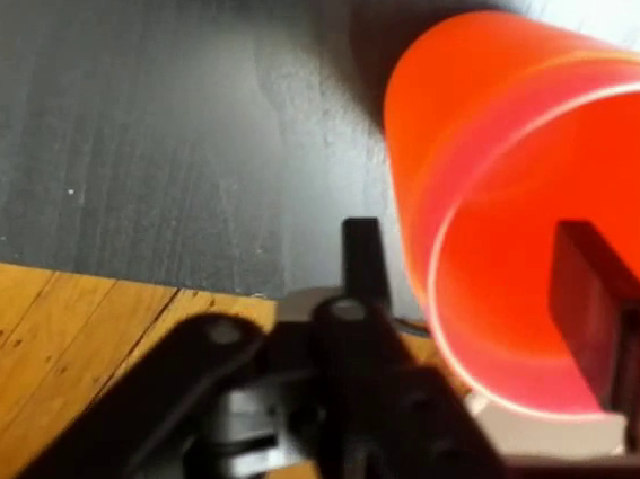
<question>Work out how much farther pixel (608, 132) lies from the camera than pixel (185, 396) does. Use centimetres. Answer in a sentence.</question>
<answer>Pixel (608, 132) is more remote from the camera than pixel (185, 396) by 12.1 centimeters.</answer>
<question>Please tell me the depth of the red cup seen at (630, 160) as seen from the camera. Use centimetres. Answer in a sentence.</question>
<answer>Measured from the camera, the red cup seen at (630, 160) is 21.7 centimeters away.</answer>
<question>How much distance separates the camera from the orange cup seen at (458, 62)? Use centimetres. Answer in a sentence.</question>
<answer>From the lens, the orange cup seen at (458, 62) is about 19.8 centimeters away.</answer>
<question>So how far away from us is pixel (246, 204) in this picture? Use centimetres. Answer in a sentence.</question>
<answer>In camera coordinates, pixel (246, 204) has a depth of 26.4 centimeters.</answer>
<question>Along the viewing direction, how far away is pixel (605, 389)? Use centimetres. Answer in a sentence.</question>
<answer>In this image, the depth of pixel (605, 389) is roughly 14.2 centimeters.</answer>
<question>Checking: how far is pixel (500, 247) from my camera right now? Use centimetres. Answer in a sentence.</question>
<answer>Pixel (500, 247) sits 23.7 centimeters from the camera.</answer>
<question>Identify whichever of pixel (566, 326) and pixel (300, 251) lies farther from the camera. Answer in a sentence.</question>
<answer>In this photo, of pixel (566, 326) and pixel (300, 251), the more distant one is pixel (300, 251).</answer>
